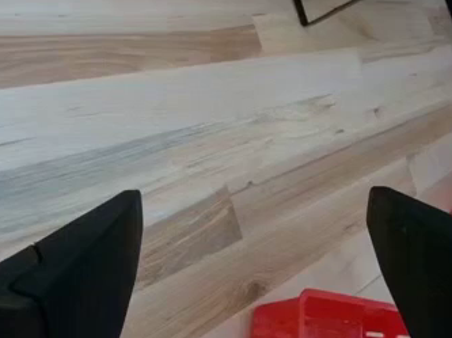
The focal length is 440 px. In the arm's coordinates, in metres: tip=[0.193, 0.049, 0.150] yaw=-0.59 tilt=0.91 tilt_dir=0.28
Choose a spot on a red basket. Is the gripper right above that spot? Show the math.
Red basket: at (323, 331)
Going straight down, the gripper lands at: (35, 239)
Offset right in the picture ≈ 0.228 m
Offset up in the picture ≈ -0.063 m
Picture right, in the arm's axes = (cos(yaw), sin(yaw)) = (cos(-0.59), sin(-0.59)) = (0.831, -0.556)
Picture up, in the arm's axes = (-sin(yaw), cos(yaw)) = (0.556, 0.831)
Move = offset right × picture right + offset up × picture up = 0.228 × (0.831, -0.556) + (-0.063) × (0.556, 0.831) = (0.154, -0.179) m
Goal = tip + move = (0.193, 0.049) + (0.154, -0.179) = (0.347, -0.130) m
Distance to move = √(0.154² + (-0.179)²) = 0.236 m
Lined up (within 0.02 m)? 0.236 ≥ 0.02, so no
